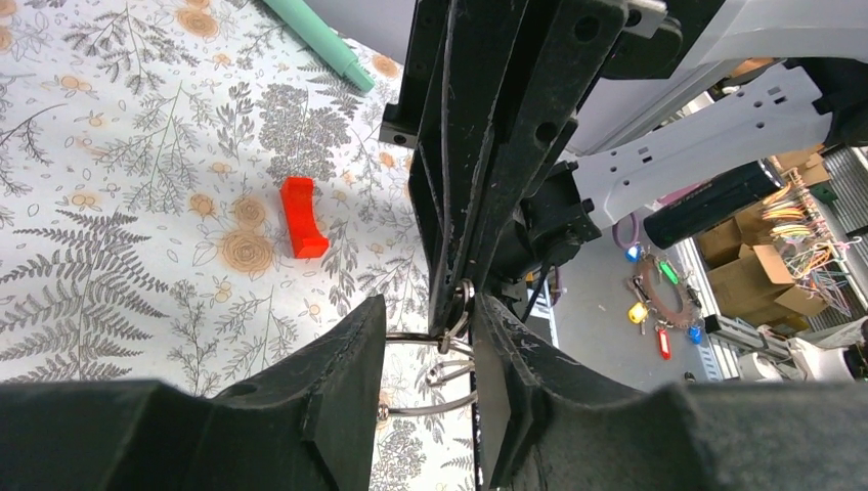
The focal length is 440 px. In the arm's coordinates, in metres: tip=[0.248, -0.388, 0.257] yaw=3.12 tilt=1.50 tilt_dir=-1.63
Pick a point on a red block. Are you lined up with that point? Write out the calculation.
Red block: at (297, 191)
Going straight down, the gripper lands at: (262, 440)
Offset right in the picture: about -0.021 m, after correcting for the viewing angle (in raw pixels, the point is right of the landing spot)
Offset up in the picture: about 0.216 m
Picture right, in the arm's axes = (cos(yaw), sin(yaw)) = (cos(3.12), sin(3.12)) = (-1.000, 0.022)
Picture up, in the arm's axes = (-sin(yaw), cos(yaw)) = (-0.022, -1.000)
Move = offset right * picture right + offset up * picture up = -0.021 * (-1.000, 0.022) + 0.216 * (-0.022, -1.000) = (0.016, -0.216) m
Goal = tip + move = (0.248, -0.388) + (0.016, -0.216) = (0.264, -0.604) m
Length of the move = sqrt(0.016^2 + (-0.216)^2) = 0.217 m
Lined up (within 0.02 m)? 0.217 >= 0.02, so no
